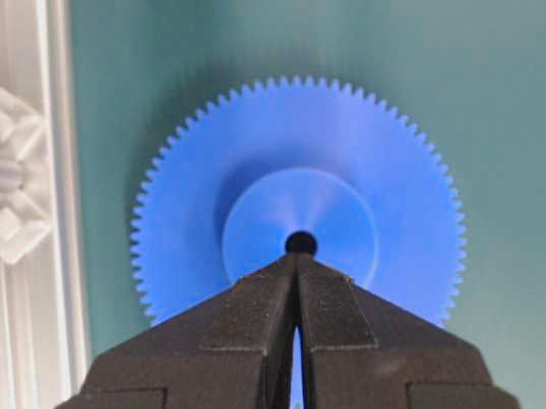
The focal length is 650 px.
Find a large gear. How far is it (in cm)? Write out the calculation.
Pixel: (408, 192)
Edges: (137, 200), (459, 201)
Size in pixels = √((459 − 137)² + (201 − 200)²) = 322 px
True size ≈ 12.3 cm
Depth = focal length × true size / size in pixels = 650 × 12.3 / 322 = 24.8 cm
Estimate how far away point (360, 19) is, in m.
0.26
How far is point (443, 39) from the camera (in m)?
0.26
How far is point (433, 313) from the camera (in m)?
0.25
